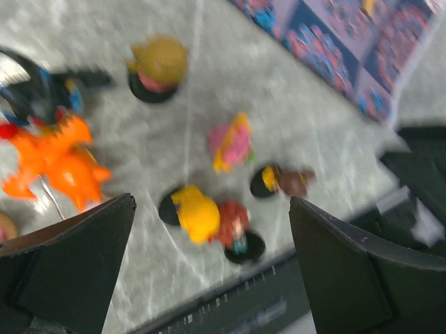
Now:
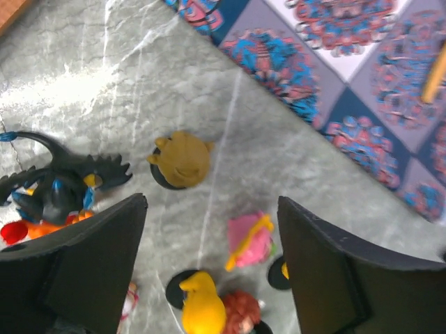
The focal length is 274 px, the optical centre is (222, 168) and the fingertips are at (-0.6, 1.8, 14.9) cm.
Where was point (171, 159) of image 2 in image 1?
[151, 62]
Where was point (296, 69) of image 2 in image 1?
out of view
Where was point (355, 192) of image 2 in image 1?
[316, 100]
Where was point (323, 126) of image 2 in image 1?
[281, 34]
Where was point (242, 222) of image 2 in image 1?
[221, 130]
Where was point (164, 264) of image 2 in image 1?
[152, 181]
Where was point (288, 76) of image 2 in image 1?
out of view
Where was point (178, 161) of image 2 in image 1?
[158, 64]
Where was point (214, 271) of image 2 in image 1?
[201, 185]
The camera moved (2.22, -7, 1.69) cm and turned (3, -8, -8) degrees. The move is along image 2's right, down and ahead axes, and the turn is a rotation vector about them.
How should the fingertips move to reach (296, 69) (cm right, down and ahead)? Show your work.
Same point in image 1: out of view, so can't triangulate
Depth: about 23.5 cm
Right of the camera = (x - centre x) * depth / focal length = (296 - 222) * 23.5 / 274 = 6.3 cm
Down from the camera = (y - centre y) * depth / focal length = (69 - 168) * 23.5 / 274 = -8.5 cm
From the fingertips = (right, down, depth) - fingertips = (6.3, -8.5, 23.5) - (-0.6, 1.8, 14.9) = (6.9, -10.3, 8.6) cm
If I closed now, would that point be between the fingertips? no
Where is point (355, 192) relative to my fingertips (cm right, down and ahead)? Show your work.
Same point in image 1: (316, 100)
Lens distortion: small
With the camera's turn undone = (316, 100) rotated by (-3, 8, 8) degrees = (368, 128)
Parallax in y = 128 - 192 = -64 px
Pixels from centre = 128 - 168 = -40 px
Depth = (focal length * move down - pixels from centre * move ahead) / parallax = (274 * (-7) - (-40) * 1.69) / (-64) = (-1918 - (-67.6)) / (-64) = -1850.4 / (-64) = 28.9 cm
Right of the camera: about 14.2 cm
Down from the camera: about 2.5 cm
From the fingertips = (right, down, depth) - fingertips = (14.2, 2.5, 28.9) - (-0.6, 1.8, 14.9) = (14.8, 0.7, 14.0) cm
If I closed now, would that point be between the fingertips? no
